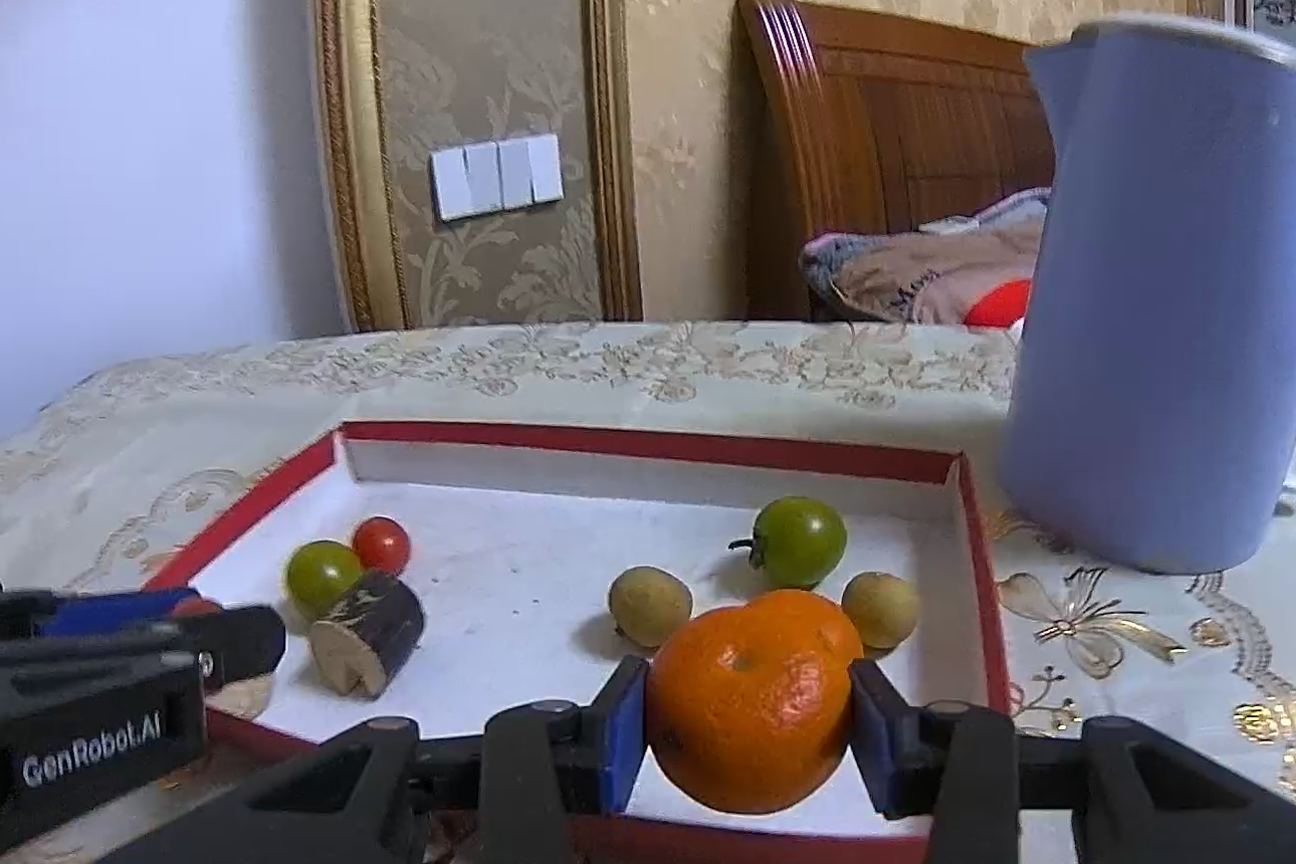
- Could you tell me the width of the green tomato at 799,536? A rough figure will do.
- 4 centimetres
